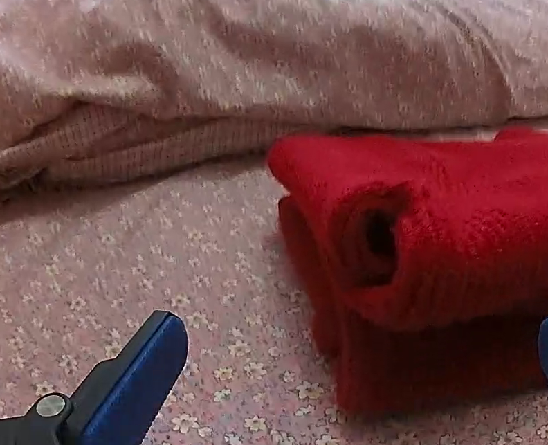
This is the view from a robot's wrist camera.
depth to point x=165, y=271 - 274 mm
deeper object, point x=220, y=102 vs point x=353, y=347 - point x=220, y=102
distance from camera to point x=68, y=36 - 342 mm
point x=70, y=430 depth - 68 mm
